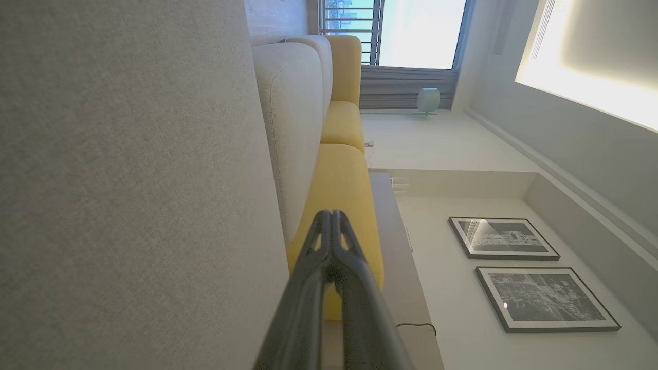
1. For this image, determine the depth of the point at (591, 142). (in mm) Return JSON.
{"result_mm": 1831}
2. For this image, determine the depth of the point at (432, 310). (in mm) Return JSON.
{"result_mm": 1338}
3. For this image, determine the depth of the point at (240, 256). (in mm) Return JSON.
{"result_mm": 297}
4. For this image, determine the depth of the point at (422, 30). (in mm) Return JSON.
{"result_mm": 3392}
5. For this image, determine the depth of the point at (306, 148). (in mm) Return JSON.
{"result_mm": 928}
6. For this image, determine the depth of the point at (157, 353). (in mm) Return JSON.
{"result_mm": 175}
